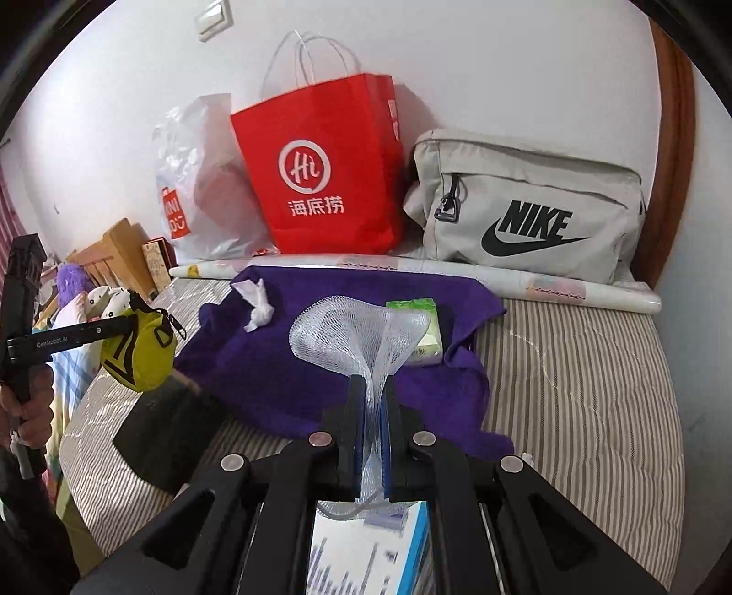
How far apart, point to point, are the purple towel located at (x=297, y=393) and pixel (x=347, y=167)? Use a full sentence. The Euclidean distance from the purple towel located at (x=297, y=393) to pixel (x=347, y=167) measures 28.7 centimeters.
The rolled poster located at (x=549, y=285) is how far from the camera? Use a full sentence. Measured from the camera, the rolled poster located at (x=549, y=285) is 29.1 centimeters away.
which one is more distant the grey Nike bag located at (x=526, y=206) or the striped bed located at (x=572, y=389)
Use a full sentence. Comparing the grey Nike bag located at (x=526, y=206) with the striped bed located at (x=572, y=389), the object at greater depth is the grey Nike bag.
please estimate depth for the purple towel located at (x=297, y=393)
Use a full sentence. The depth of the purple towel located at (x=297, y=393) is 27.1 centimeters.
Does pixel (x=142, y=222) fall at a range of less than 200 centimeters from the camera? Yes
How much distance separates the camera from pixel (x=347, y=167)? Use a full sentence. The camera is separated from pixel (x=347, y=167) by 34.2 centimeters.
